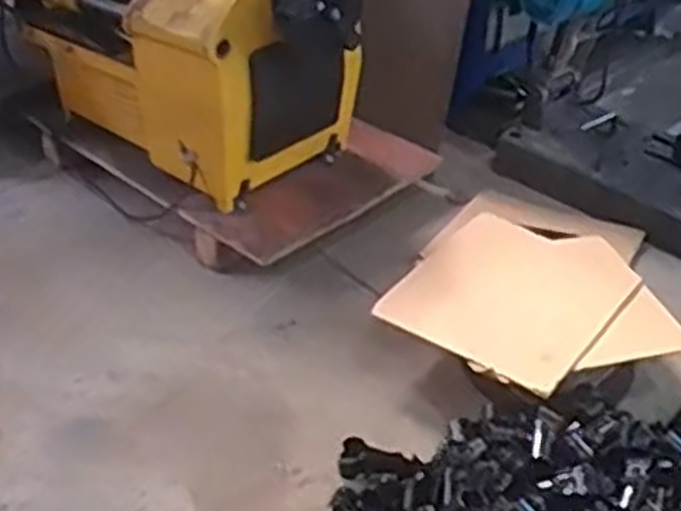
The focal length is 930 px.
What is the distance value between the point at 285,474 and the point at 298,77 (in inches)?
22.21

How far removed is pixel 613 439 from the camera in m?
1.097

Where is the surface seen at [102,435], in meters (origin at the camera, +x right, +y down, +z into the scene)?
(-0.296, 0.223, 1.180)

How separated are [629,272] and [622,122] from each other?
49.6 centimetres

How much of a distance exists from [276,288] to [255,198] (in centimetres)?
15.4

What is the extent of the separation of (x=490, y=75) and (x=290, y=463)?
3.165 ft

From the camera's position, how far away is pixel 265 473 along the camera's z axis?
112.6 centimetres

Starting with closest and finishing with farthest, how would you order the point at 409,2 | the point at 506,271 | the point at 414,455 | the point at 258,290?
the point at 414,455 → the point at 506,271 → the point at 258,290 → the point at 409,2

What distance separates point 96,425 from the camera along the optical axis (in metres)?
1.192

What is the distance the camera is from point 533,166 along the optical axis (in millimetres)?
1650

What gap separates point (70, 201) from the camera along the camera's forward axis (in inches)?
62.41

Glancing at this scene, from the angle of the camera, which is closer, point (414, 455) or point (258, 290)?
point (414, 455)

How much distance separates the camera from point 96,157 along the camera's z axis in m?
1.572

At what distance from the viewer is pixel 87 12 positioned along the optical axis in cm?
144.8

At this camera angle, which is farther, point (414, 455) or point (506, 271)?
point (506, 271)

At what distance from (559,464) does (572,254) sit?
0.358 meters

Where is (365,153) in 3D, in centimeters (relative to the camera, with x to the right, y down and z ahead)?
(4.5, -17.9, 161.1)

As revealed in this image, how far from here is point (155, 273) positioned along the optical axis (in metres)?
1.423

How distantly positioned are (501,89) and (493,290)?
0.710 m

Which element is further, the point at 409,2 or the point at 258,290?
the point at 409,2

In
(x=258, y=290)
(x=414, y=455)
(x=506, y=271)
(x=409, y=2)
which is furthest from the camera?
(x=409, y=2)

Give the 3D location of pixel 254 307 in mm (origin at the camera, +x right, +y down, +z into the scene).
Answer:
(-128, 77, 1384)

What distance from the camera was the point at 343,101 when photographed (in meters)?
1.492
